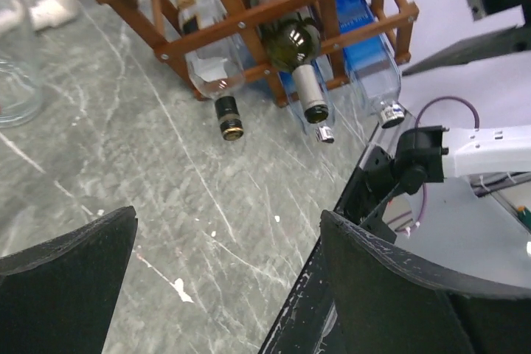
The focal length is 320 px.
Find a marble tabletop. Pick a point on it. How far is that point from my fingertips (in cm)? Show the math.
Where the fingertips would meet: at (227, 216), depth ≈ 14.9 cm
Marble tabletop: at (149, 147), depth ≈ 43.5 cm
Forward = object depth − fingertip depth = 43.5 − 14.9 = 28.6 cm
Right of the fingertips ≈ -11.8 cm
Down from the fingertips ≈ -6.0 cm
Distance = √(forward² + right² + down²) = √(28.6² + (-11.8)² + (-6.0)²) = 31.5 cm
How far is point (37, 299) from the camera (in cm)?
7.8
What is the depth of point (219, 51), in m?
0.418
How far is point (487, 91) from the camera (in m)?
0.655
